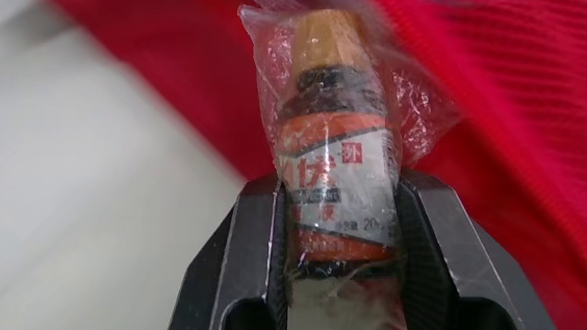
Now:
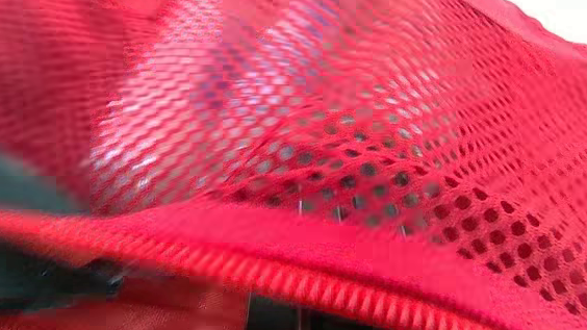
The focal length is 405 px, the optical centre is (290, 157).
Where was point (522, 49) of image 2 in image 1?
out of view
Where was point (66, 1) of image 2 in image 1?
out of view
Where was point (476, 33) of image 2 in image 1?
out of view
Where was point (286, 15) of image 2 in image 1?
out of view
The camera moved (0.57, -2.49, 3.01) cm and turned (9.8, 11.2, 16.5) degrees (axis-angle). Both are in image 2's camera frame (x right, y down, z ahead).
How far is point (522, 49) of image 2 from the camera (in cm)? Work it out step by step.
Same point in image 1: out of view, so can't triangulate
Estimated depth ~ 12.4 cm
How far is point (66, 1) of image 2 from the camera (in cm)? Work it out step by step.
Same point in image 1: out of view, so can't triangulate
Estimated depth ~ 11.1 cm
